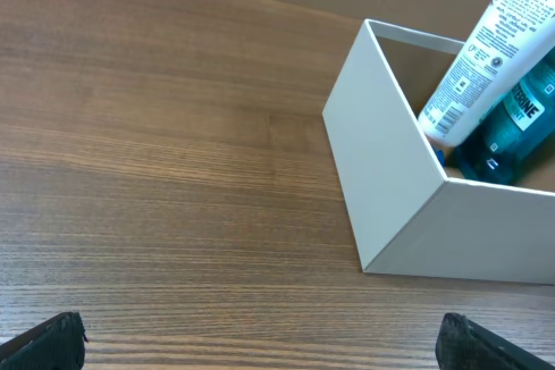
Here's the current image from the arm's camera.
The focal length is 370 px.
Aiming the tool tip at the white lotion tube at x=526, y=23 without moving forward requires 196 mm to the right and 71 mm up.
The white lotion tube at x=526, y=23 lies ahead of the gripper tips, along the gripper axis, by 232 mm.
